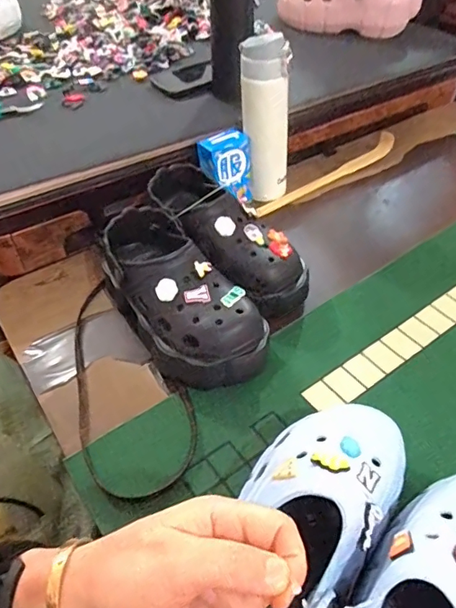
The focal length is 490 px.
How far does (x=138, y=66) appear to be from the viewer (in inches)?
33.79

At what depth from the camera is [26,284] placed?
0.667m

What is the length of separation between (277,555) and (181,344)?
0.282 meters

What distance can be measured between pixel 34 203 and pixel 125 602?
52.7cm

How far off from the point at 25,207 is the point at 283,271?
1.107 feet

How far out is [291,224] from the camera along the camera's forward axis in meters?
0.705

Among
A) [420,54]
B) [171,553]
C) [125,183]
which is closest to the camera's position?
[171,553]

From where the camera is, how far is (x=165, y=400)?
511mm

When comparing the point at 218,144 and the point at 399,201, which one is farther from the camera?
the point at 399,201

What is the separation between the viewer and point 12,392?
578 millimetres

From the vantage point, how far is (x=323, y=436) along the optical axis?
39.5 cm

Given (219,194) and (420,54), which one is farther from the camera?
(420,54)

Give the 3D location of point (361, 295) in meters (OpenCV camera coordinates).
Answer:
(0.167, -0.011, 0.614)

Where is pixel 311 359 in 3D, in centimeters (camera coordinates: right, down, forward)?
(9.3, 6.3, 54.9)

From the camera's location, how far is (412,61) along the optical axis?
89.6cm

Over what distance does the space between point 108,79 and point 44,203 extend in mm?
318

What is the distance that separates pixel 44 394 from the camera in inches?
20.92

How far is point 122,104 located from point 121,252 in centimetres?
29.3

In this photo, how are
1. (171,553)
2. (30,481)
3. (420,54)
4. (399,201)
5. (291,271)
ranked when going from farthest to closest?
(420,54), (399,201), (291,271), (30,481), (171,553)

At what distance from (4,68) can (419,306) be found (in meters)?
0.763

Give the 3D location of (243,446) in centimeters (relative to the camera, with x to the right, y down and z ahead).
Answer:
(1.5, 13.9, 47.6)

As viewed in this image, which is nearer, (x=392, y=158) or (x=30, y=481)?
(x=30, y=481)

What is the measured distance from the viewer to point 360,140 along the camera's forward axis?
2.991 feet
